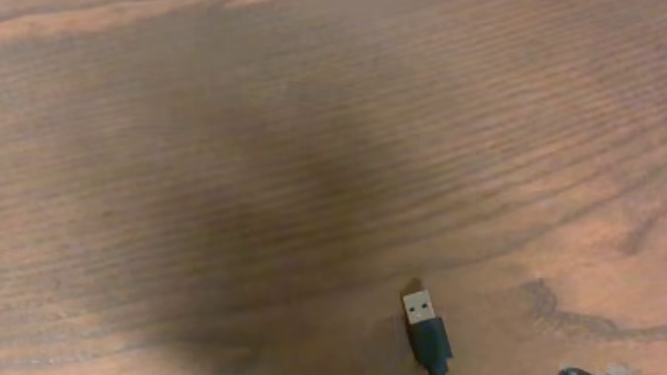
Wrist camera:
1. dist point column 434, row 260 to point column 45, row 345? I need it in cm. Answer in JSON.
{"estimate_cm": 18}
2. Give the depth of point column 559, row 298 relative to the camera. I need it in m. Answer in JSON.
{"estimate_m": 0.27}
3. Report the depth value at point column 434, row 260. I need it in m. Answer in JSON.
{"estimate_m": 0.27}
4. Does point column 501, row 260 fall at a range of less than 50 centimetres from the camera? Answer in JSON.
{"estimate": true}
